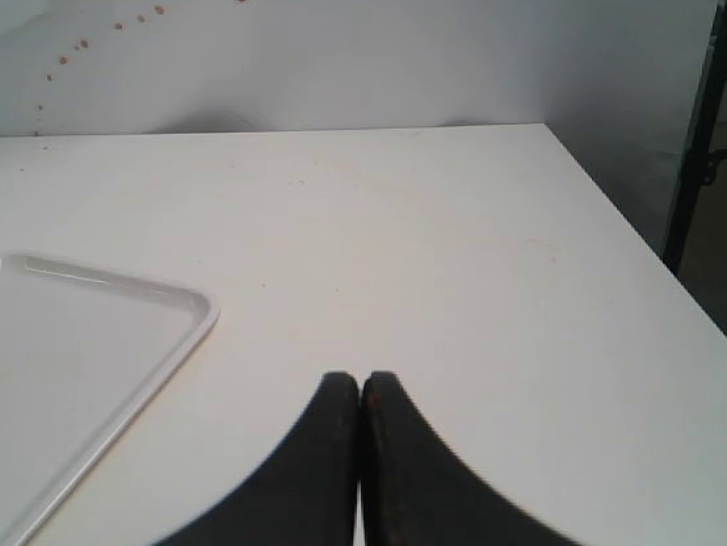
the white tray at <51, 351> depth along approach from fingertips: 0.264 m
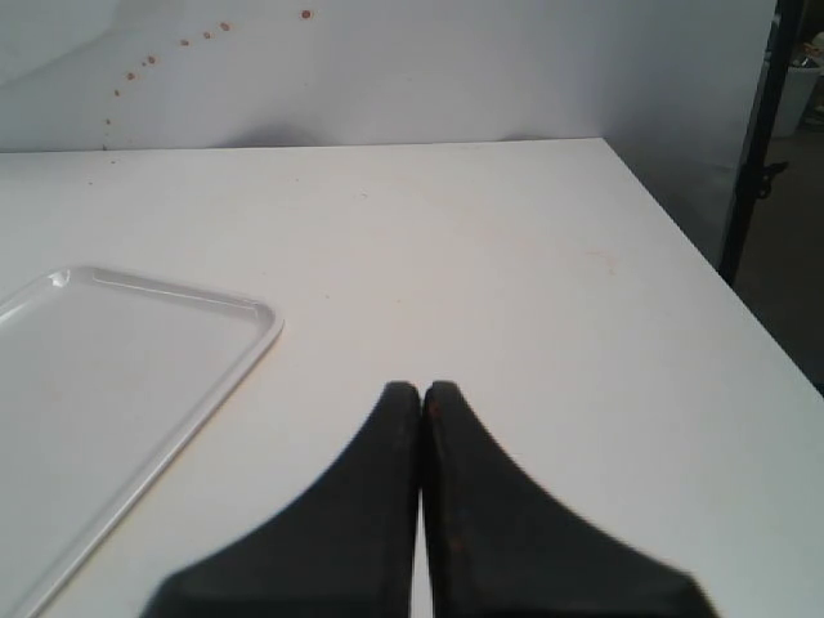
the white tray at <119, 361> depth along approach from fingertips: 0.264 m
